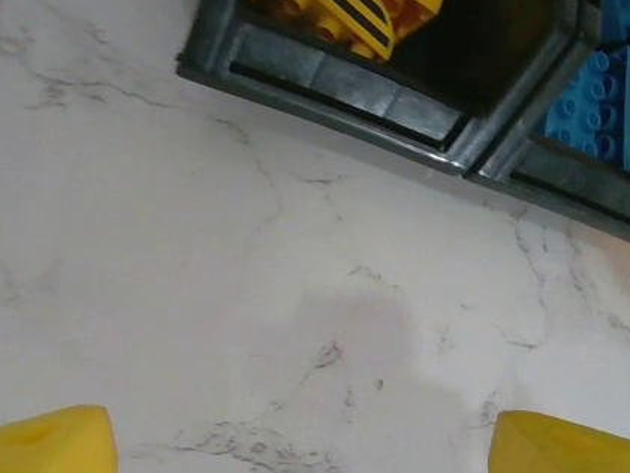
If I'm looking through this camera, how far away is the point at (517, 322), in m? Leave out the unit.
0.279
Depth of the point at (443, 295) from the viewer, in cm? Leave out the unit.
26.3
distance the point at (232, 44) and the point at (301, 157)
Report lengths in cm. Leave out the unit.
6.4
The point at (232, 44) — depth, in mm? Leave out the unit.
188
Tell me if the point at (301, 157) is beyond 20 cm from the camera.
yep
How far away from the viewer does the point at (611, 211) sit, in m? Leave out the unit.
0.269
